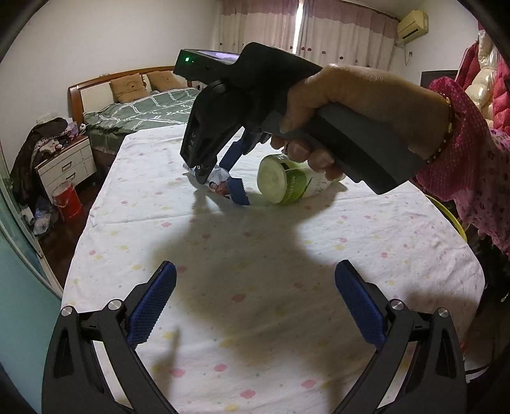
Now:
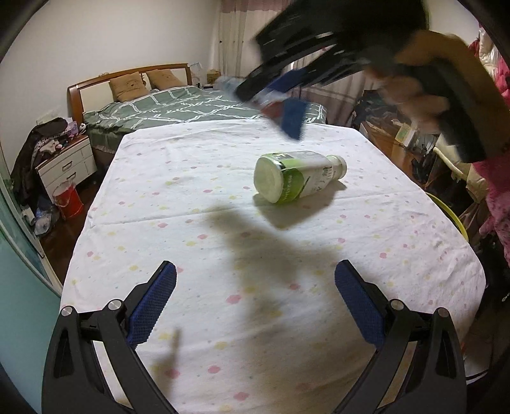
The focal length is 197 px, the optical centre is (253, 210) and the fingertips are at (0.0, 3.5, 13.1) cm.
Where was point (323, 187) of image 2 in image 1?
[325, 188]
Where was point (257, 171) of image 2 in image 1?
[260, 172]
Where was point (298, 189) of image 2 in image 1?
[301, 190]
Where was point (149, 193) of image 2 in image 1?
[151, 193]
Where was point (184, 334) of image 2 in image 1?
[189, 333]
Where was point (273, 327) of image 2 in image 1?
[278, 325]
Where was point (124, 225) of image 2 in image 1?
[126, 225]
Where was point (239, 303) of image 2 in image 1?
[243, 302]
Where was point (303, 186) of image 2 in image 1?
[306, 187]
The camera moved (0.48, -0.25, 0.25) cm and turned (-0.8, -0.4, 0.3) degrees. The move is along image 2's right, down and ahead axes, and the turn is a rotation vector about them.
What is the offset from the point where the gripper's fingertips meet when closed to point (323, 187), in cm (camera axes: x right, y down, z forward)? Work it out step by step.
In image 1: (325, 188)
Lens distortion: small
Without the rotation = (325, 188) rotated by (0.8, 0.4, -0.3) degrees = (327, 185)
Shift in x = 327 - 323 = 4 px, too small to triangulate
Estimated depth ≈ 25.6 cm
Right of the camera ≈ 9.6 cm
Down from the camera ≈ -3.1 cm
From the fingertips = (right, down, depth) - fingertips = (9.6, -3.1, 25.6) - (0.0, 3.5, 13.1) = (9.6, -6.6, 12.5) cm
Between the fingers? no
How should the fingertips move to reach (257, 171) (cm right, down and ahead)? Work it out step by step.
In image 1: (260, 172)
Lens distortion: small
Without the rotation = (260, 172) rotated by (0.8, 0.4, -0.3) degrees = (261, 169)
Shift in x = 261 - 257 = 4 px, too small to triangulate
Estimated depth ≈ 22.6 cm
Right of the camera = (x - centre x) × depth / focal length = (257 - 253) × 22.6 / 197 = 0.5 cm
Down from the camera = (y - centre y) × depth / focal length = (171 - 210) × 22.6 / 197 = -4.5 cm
From the fingertips = (right, down, depth) - fingertips = (0.5, -4.5, 22.6) - (0.0, 3.5, 13.1) = (0.5, -8.0, 9.5) cm
Between the fingers? no
